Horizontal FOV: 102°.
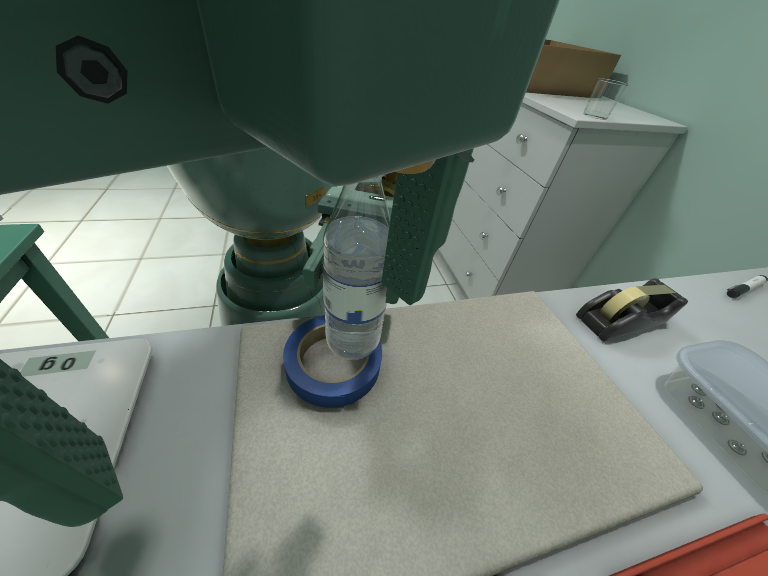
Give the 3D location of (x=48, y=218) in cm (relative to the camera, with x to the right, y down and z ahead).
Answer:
(-193.6, -40.1, 179.4)

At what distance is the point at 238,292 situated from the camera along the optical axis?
78.3cm

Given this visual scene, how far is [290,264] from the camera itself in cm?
78.1

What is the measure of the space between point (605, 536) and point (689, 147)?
4.195ft

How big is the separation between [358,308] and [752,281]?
828 mm

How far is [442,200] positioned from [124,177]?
2.930 m

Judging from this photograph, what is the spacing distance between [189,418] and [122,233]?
1986 mm

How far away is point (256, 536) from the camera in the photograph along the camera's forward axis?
25.0 centimetres

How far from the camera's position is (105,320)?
1.337 m

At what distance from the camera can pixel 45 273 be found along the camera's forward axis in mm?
699

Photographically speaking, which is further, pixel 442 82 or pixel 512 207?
pixel 512 207

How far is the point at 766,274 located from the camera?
676 millimetres

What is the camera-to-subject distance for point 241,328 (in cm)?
41.5

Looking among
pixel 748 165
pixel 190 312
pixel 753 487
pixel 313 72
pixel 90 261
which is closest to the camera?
pixel 313 72

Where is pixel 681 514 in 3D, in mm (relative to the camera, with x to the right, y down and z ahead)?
(298, 227, 311)

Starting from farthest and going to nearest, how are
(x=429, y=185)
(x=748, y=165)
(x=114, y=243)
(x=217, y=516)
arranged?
(x=114, y=243)
(x=748, y=165)
(x=217, y=516)
(x=429, y=185)

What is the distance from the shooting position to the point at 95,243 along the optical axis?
1.684 m

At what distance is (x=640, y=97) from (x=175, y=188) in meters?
2.635

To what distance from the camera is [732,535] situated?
29.9 centimetres

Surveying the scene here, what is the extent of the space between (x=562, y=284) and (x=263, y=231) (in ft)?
4.572

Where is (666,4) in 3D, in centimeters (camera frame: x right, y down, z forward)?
(94.9, -95.2, 104.4)

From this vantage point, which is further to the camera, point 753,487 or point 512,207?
point 512,207

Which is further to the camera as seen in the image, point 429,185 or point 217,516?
point 217,516
